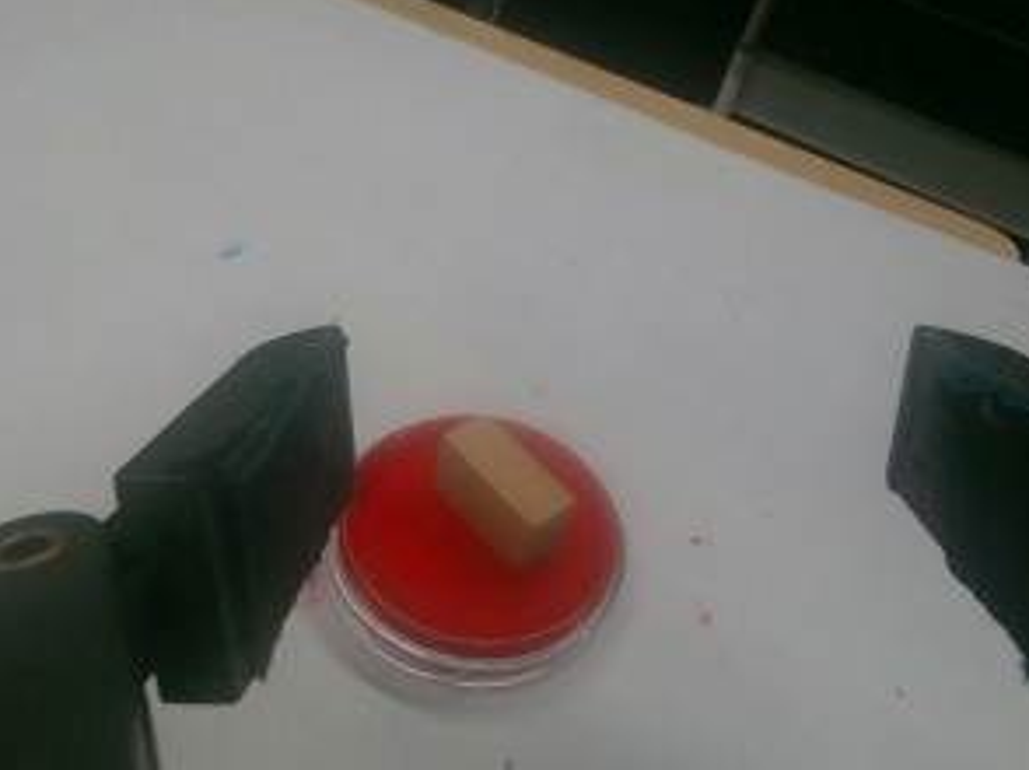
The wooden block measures 0.024m across.
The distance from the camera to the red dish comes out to 0.195m.
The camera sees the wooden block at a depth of 0.184m.
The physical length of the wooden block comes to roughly 0.041m.
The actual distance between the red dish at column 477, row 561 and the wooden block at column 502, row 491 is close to 0.024m.
